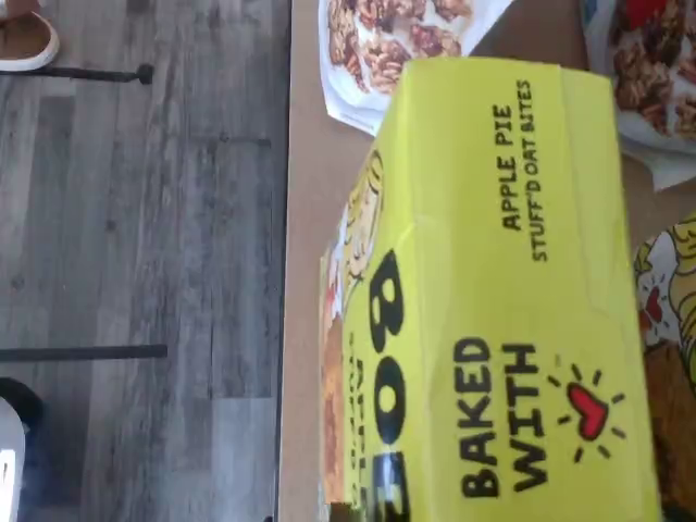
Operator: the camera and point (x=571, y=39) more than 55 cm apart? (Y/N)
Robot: N
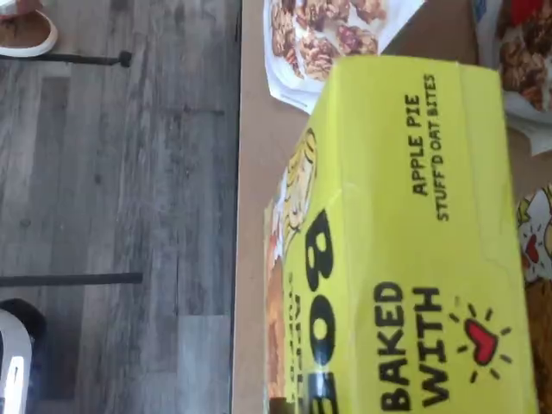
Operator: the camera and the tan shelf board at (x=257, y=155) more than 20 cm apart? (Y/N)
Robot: Y
